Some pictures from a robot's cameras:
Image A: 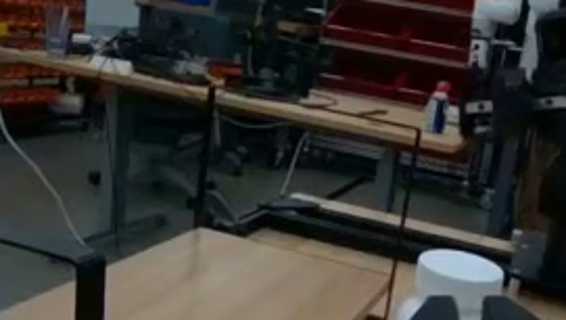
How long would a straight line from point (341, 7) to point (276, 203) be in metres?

As the crow flies, point (341, 7) to point (276, 203) is 3.157 metres.

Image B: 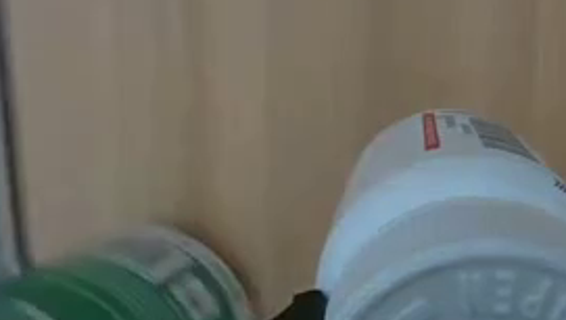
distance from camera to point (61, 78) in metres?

Point (61, 78) is at a depth of 0.228 metres.

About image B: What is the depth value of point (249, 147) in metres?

Point (249, 147) lies at roughly 0.207 metres from the camera.

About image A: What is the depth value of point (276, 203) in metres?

The z-distance from the camera to point (276, 203) is 0.910 metres.

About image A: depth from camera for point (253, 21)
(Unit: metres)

The picture puts point (253, 21) at a depth of 3.721 metres.

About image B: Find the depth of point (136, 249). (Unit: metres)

The estimated depth of point (136, 249) from the camera is 0.194 metres.

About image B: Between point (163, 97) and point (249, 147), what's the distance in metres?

The real-world distance between point (163, 97) and point (249, 147) is approximately 0.031 metres.

